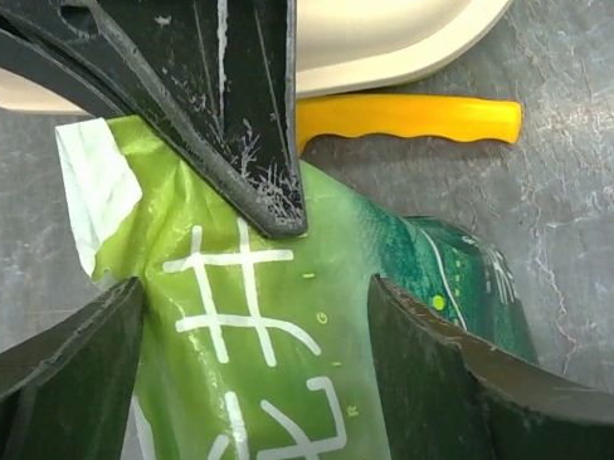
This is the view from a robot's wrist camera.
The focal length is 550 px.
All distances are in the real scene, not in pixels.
How far is pixel (326, 355) away from pixel (507, 402)?
80 millimeters.
Depth reading at pixel (64, 438)?
86 millimeters.
I'd like the distance from the camera to pixel (326, 355).
149 millimeters.
How far off is pixel (446, 339) from whoever took this picture?
102 millimeters.
Which is more close to camera, pixel (282, 196) or pixel (449, 0)?
Pixel (282, 196).
How far does pixel (507, 402) lie from the point of view of this shot?
73 millimeters.
depth of pixel (45, 450)
78 millimeters.
Estimate the true distance between pixel (45, 450) and pixel (449, 0).
224 millimeters.
